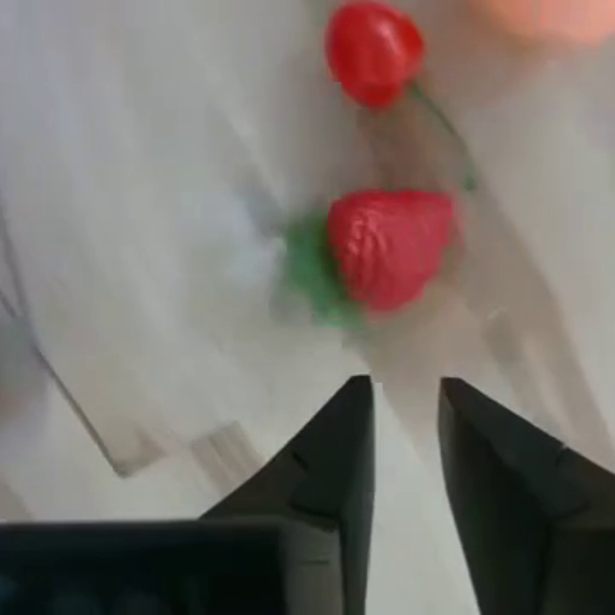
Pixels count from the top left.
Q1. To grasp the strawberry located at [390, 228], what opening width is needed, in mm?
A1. 31 mm

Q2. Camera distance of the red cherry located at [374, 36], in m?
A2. 0.136 m

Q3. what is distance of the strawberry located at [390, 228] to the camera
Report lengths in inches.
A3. 5.6 in

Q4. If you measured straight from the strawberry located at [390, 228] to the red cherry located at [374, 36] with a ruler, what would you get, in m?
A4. 0.047 m

